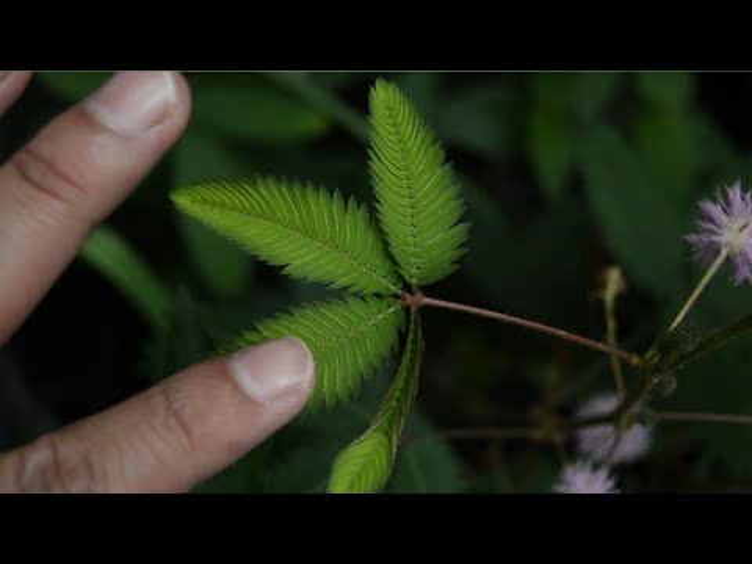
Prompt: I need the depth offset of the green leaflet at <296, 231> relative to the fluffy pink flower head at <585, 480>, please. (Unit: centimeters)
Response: -4.2

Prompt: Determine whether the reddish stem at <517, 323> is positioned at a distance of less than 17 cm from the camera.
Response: No.

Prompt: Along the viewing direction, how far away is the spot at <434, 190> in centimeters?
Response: 24.2

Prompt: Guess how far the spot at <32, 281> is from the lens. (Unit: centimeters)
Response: 29.2

